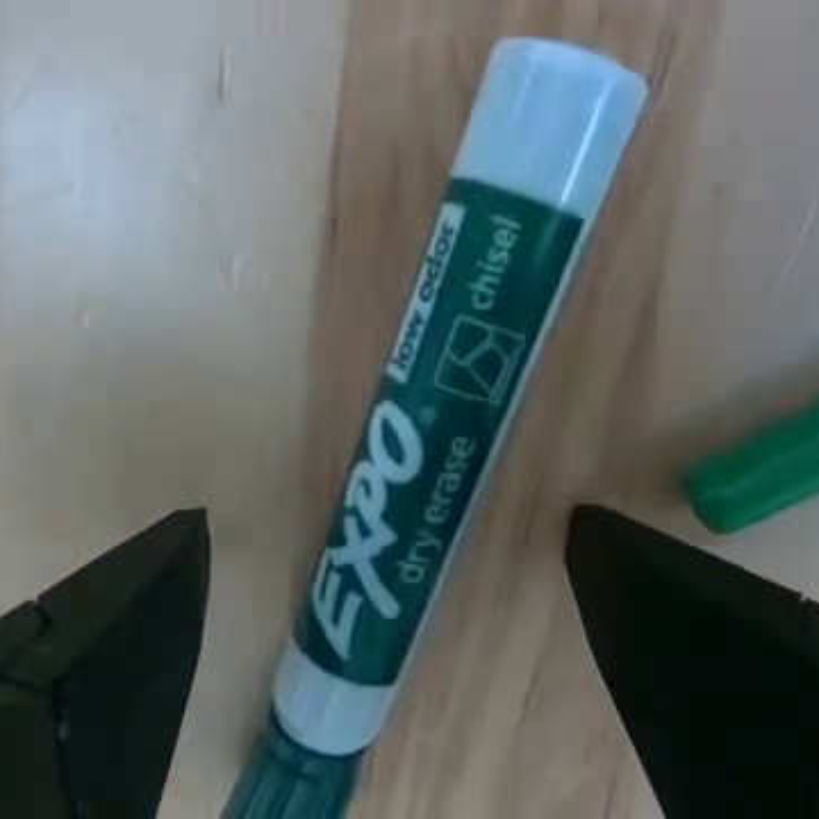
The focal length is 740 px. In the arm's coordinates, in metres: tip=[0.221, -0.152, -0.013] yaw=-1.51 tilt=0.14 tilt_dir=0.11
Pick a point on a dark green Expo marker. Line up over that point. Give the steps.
Dark green Expo marker: at (428, 433)
Spot straight below the gripper: (398, 545)
Error right in the picture ≈ 0.001 m
Error up in the picture ≈ 0.022 m
Picture right, in the arm's axes = (cos(yaw), sin(yaw)) = (cos(-1.51), sin(-1.51)) = (0.061, -0.998)
Picture up, in the arm's axes = (-sin(yaw), cos(yaw)) = (0.998, 0.061)
Move = error right * picture right + error up * picture up = 0.001 * (0.061, -0.998) + 0.022 * (0.998, 0.061) = (0.022, 0.000) m
Target = tip + move = (0.221, -0.152) + (0.022, 0.000) = (0.243, -0.152) m
Distance to move = sqrt(0.022^2 + 0.000^2) = 0.022 m
Lined up before moving (within 0.02 m)? 0.022 >= 0.02, so no
